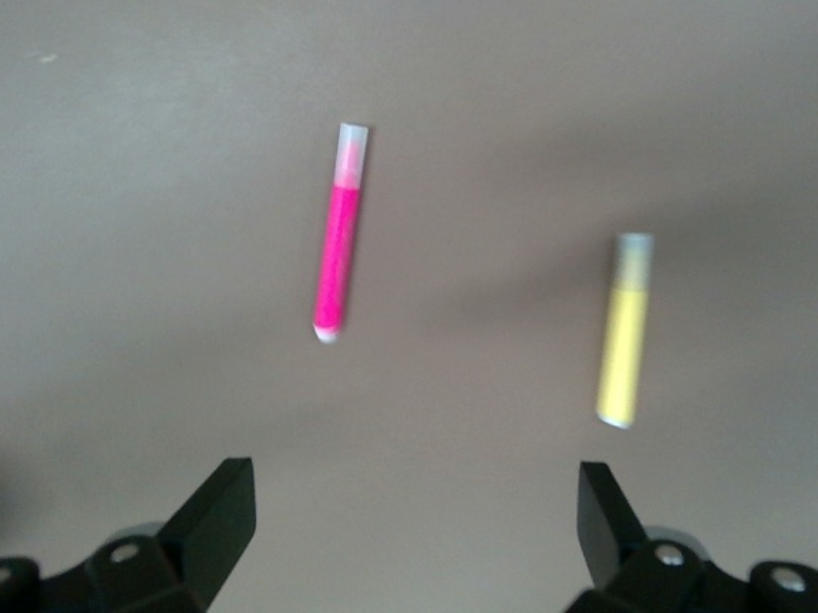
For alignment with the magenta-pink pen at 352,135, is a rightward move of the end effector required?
no
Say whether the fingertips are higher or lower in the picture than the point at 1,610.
higher
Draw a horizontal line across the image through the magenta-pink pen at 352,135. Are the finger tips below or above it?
below
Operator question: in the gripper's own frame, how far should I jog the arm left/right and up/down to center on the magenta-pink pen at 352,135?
left by 49 mm, then up by 121 mm
